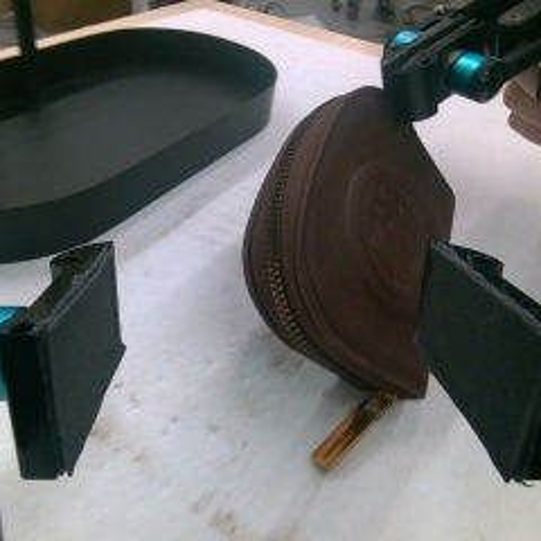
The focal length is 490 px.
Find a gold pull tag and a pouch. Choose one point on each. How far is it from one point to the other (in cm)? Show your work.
Gold pull tag: pixel (366, 413), depth ≈ 17.8 cm
Pouch: pixel (352, 208), depth ≈ 17.2 cm
Difference across the image ≈ 7.4 cm
Depth difference = 17.8 - 17.2 = 0.6 cm
Distance = sqrt(difference across the image^2 + depth difference^2) = sqrt(7.4^2 + 0.6^2) = 7.4 cm
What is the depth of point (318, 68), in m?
0.461
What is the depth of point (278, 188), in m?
0.163
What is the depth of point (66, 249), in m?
0.236
